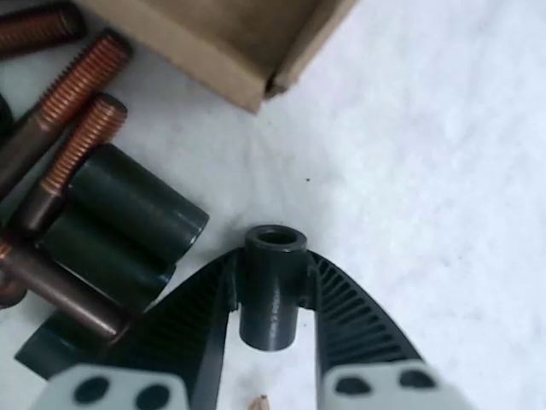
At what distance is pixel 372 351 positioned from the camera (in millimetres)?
84

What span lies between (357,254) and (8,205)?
0.108 m

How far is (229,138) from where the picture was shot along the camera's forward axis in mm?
112

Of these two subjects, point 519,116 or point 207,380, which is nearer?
point 207,380

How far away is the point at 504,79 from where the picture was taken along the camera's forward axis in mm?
108

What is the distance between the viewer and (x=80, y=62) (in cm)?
9.8

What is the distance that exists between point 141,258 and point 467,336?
0.112 metres

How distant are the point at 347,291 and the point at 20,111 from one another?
104 mm

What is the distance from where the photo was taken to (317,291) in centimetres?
10.3

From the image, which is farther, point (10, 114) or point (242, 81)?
point (10, 114)

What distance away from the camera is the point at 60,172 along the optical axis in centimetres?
10.5

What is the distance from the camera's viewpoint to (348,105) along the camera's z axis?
10.9cm

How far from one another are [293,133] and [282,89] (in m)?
0.049

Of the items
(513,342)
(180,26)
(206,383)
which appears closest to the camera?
(180,26)

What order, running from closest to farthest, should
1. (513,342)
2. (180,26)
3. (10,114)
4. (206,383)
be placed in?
(180,26)
(206,383)
(10,114)
(513,342)

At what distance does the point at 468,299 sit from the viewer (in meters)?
0.130

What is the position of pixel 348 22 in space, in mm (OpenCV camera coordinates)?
(18, -48, 103)

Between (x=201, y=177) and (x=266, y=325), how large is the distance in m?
0.048

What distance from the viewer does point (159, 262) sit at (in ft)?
0.363

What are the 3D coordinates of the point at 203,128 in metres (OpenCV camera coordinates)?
(-0.023, -0.022, 0.111)

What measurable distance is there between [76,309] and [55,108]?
0.184 ft

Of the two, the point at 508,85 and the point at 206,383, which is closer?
the point at 206,383

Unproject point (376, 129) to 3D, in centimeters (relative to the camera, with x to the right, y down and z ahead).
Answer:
(2.7, -2.2, 11.2)
